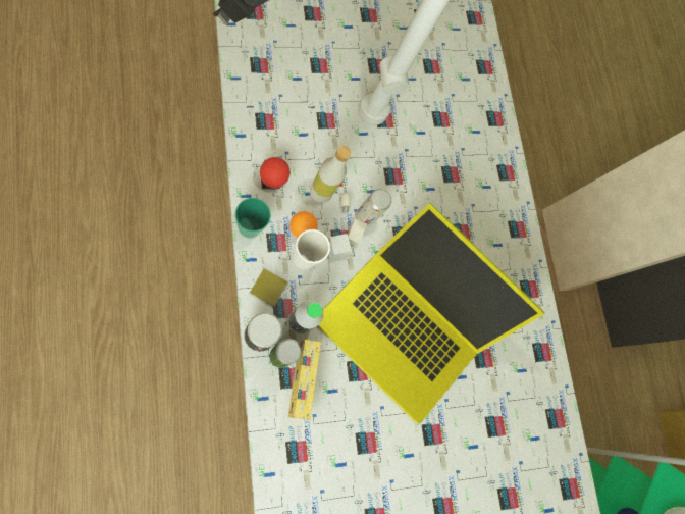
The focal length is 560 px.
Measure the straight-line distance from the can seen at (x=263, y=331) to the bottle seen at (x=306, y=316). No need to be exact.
10 centimetres
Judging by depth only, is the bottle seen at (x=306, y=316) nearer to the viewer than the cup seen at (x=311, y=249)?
Yes
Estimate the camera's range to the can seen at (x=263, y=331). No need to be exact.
117 centimetres
